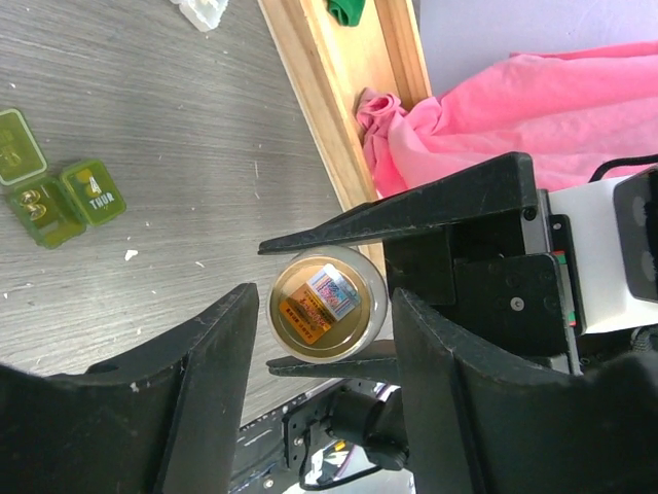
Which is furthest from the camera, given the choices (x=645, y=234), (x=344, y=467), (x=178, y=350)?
(x=344, y=467)

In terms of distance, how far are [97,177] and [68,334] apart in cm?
11.3

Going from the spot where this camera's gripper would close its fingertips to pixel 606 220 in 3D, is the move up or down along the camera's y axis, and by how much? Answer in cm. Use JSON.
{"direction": "up", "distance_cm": 2.7}

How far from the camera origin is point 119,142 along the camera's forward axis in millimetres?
300

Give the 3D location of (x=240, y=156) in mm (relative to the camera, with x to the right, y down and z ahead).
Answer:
(-87, -89, 392)

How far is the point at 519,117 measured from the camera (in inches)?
21.72

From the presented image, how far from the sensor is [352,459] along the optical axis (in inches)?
23.44

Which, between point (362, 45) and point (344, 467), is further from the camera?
point (344, 467)

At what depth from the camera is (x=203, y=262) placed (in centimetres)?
36.6

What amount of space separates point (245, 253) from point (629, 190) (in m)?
0.328

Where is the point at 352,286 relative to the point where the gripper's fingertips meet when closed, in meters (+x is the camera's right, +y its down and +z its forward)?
(0.011, -0.003, -0.003)

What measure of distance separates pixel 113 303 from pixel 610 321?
1.023 feet

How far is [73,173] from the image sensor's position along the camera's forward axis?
25.6 centimetres

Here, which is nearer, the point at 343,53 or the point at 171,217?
the point at 171,217

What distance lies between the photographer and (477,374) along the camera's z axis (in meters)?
0.070

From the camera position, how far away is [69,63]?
27.0cm

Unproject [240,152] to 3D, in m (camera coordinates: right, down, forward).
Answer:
(-0.087, -0.093, 0.392)

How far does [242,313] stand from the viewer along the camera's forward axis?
122 mm

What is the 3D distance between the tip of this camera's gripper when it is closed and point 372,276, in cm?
2.0

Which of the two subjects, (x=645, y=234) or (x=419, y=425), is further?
(x=645, y=234)

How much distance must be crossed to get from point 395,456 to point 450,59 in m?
0.620

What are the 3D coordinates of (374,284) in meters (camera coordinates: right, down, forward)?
(0.017, 0.014, 0.151)

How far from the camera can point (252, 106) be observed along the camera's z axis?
1.315 feet

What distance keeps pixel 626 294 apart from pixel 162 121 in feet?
1.074

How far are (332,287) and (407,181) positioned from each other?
37.7 cm

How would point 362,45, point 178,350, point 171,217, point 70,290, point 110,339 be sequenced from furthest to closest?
point 362,45 > point 171,217 > point 110,339 > point 70,290 > point 178,350

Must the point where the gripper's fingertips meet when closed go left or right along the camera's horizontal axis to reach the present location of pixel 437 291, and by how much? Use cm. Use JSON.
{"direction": "right", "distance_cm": 5.6}
